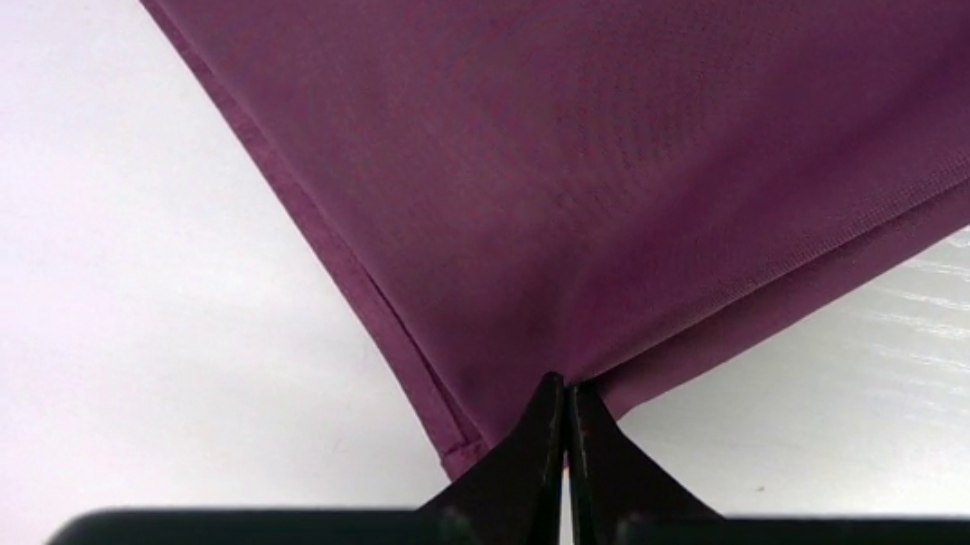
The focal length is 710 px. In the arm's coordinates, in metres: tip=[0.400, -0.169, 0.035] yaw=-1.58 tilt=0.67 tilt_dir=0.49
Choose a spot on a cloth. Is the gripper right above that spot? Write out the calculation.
Cloth: at (591, 125)
Going straight down, the gripper lands at: (577, 380)
Offset right in the picture ≈ 0.001 m
Offset up in the picture ≈ 0.054 m
Picture right, in the arm's axes = (cos(yaw), sin(yaw)) = (cos(-1.58), sin(-1.58)) = (-0.009, -1.000)
Picture up, in the arm's axes = (-sin(yaw), cos(yaw)) = (1.000, -0.009)
Move = offset right × picture right + offset up × picture up = 0.001 × (-0.009, -1.000) + 0.054 × (1.000, -0.009) = (0.054, -0.001) m
Goal = tip + move = (0.400, -0.169) + (0.054, -0.001) = (0.454, -0.170) m
Length of the move = √(0.054² + (-0.001)²) = 0.054 m
Lined up (within 0.02 m)? 0.054 ≥ 0.02, so no
